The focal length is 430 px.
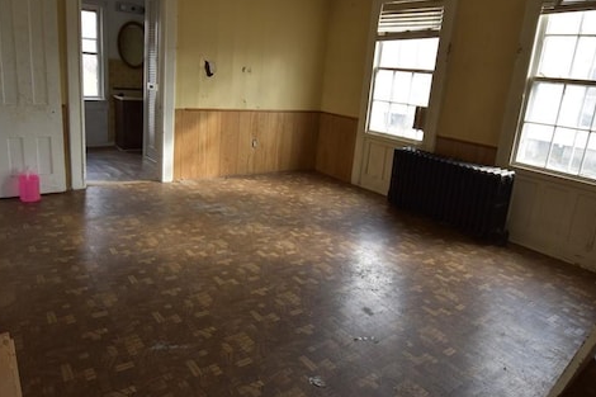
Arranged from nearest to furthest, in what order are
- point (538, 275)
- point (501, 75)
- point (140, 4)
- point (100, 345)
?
1. point (100, 345)
2. point (538, 275)
3. point (501, 75)
4. point (140, 4)

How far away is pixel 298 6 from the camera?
19.1ft

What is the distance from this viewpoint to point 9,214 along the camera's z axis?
381cm

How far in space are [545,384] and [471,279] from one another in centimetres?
118

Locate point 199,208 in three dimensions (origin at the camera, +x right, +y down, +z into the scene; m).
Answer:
(-1.01, 0.10, 4.46)

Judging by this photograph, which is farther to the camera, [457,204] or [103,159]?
[103,159]

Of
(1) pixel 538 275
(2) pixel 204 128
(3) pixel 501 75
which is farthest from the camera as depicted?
(2) pixel 204 128

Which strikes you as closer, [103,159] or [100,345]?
[100,345]

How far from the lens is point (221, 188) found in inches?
208

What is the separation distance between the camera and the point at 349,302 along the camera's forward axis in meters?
2.87

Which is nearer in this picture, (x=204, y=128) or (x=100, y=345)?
(x=100, y=345)

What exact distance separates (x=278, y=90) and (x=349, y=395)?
467 cm

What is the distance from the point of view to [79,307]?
253cm

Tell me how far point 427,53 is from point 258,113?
7.67ft

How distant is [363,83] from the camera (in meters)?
5.68

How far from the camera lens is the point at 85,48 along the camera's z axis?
6.76 metres

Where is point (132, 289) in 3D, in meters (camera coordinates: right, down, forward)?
(-1.05, 0.58, 2.78)

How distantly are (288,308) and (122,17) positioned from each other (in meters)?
6.15

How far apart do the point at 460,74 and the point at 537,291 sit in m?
2.42

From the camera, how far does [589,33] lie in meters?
3.64

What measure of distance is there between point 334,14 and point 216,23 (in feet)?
5.98

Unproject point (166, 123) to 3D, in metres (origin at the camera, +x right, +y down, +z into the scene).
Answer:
(-1.57, -0.90, 5.14)

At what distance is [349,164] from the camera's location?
6129 millimetres
